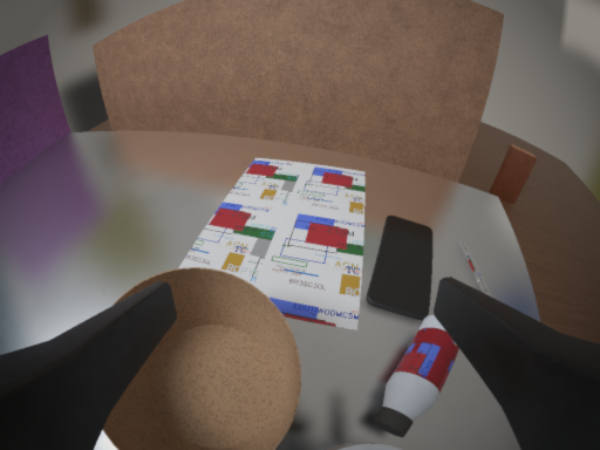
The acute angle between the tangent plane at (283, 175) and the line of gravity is 90°.
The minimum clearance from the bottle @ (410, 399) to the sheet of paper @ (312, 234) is 2.1 in.
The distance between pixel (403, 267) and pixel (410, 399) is 6.1 in.
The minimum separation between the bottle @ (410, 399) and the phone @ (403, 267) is 0.5 in.
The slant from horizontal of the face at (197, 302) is 74°.
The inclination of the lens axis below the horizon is 43°.
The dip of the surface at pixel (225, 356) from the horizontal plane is 0°.
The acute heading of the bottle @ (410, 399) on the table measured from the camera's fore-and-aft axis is 40°.
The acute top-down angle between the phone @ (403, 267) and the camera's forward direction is 22°.
